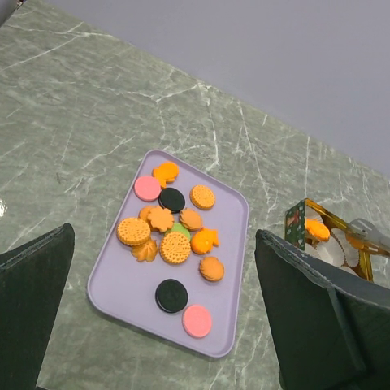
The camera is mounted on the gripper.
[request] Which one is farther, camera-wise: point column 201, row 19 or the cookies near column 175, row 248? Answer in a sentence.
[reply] The farther one is point column 201, row 19.
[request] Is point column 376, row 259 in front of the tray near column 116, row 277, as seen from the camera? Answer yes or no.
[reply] No.
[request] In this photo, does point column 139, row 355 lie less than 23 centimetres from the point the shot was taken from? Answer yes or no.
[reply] No.
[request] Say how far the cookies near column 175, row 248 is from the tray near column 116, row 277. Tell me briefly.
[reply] 9.8 centimetres
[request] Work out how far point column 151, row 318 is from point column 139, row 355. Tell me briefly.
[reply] roughly 4.7 centimetres
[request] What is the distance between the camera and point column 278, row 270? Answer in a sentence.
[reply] The depth is 11.9 centimetres.
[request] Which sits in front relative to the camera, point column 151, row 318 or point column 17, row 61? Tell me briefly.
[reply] Point column 151, row 318.
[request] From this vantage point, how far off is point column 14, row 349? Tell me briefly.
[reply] Roughly 9.3 centimetres from the viewpoint.
